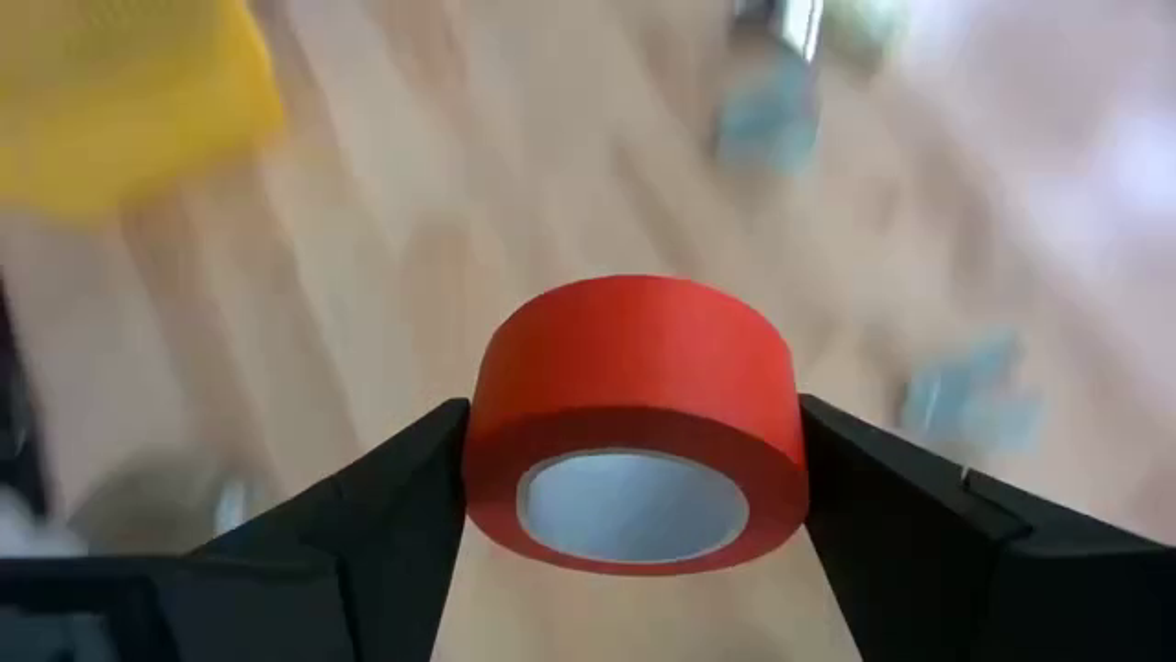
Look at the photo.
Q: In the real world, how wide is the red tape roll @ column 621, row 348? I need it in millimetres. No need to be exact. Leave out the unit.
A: 48
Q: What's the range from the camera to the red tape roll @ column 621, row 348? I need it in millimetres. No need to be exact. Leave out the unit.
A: 82
